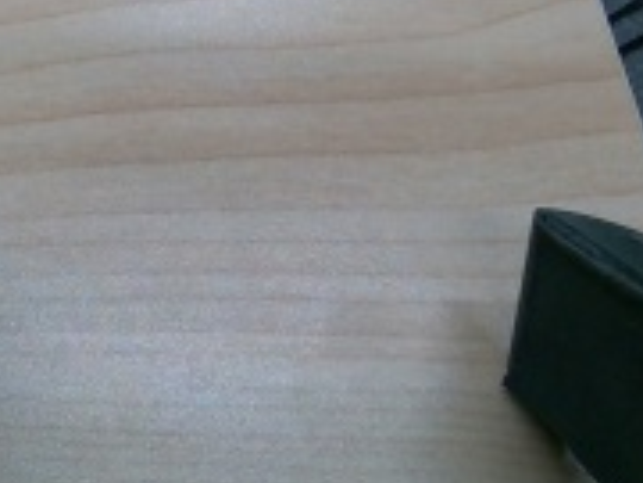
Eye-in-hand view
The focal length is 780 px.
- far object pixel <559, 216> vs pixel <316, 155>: Pixel <316, 155>
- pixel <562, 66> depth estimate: 13.8 cm
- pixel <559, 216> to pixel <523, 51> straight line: 5.5 cm
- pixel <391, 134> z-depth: 12.6 cm
